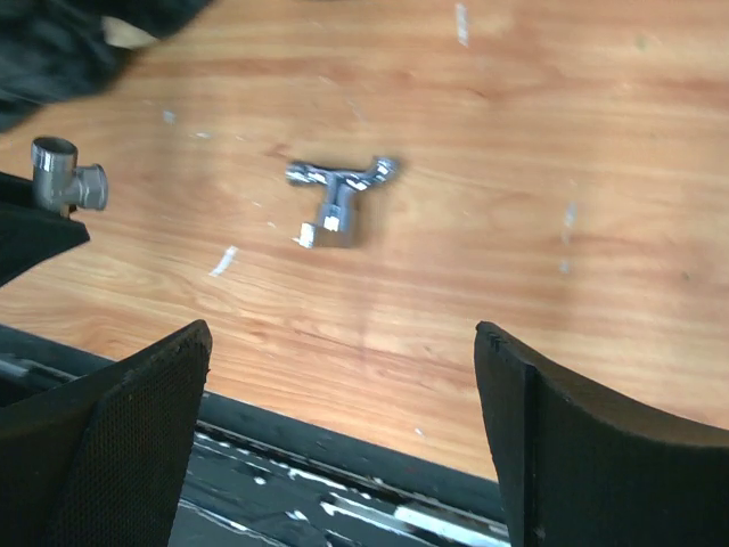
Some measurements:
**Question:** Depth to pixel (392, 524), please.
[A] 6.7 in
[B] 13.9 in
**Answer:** B

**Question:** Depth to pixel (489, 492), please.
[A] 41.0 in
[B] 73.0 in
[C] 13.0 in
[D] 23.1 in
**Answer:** C

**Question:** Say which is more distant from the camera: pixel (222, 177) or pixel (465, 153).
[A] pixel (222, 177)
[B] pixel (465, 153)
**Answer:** A

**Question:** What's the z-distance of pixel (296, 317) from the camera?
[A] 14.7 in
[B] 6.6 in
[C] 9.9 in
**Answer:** A

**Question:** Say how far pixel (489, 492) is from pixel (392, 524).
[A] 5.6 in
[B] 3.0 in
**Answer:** B

